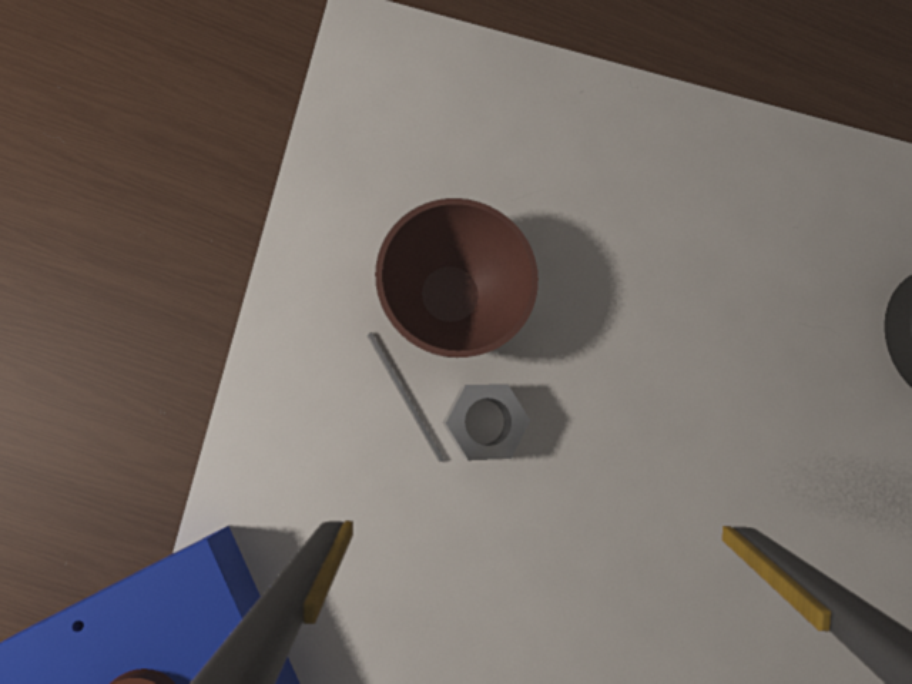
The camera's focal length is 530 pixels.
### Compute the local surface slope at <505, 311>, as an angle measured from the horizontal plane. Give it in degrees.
59

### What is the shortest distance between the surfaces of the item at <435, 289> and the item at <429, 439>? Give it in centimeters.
2.2

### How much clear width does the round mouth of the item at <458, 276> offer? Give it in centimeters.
7.5

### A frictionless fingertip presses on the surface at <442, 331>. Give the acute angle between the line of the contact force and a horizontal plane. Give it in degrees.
41

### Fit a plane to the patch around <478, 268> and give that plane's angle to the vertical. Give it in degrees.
44

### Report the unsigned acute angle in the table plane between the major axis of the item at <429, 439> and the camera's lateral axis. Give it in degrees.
60

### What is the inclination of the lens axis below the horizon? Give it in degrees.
80

